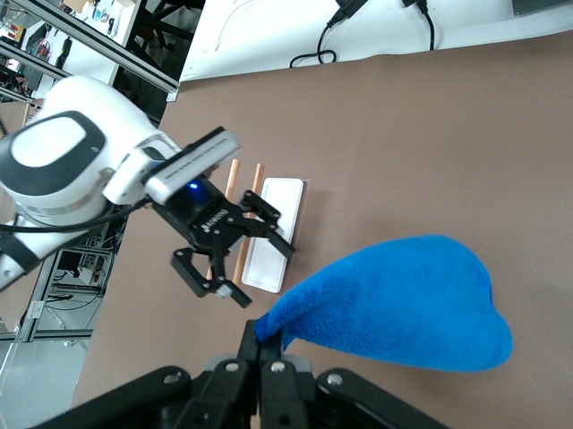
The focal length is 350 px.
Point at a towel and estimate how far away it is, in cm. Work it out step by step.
Location: (405, 301)
Edge pixels: (380, 359), (397, 239)
Size in the image = sqrt((397 - 380)^2 + (359 - 239)^2) = 121 px
Actual size ≈ 7.4 cm
Depth = focal length * actual size / size in the image = 350 * 7.4 / 121 = 21.4 cm
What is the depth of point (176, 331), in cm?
88.3
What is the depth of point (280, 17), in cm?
92.2
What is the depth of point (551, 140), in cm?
48.0
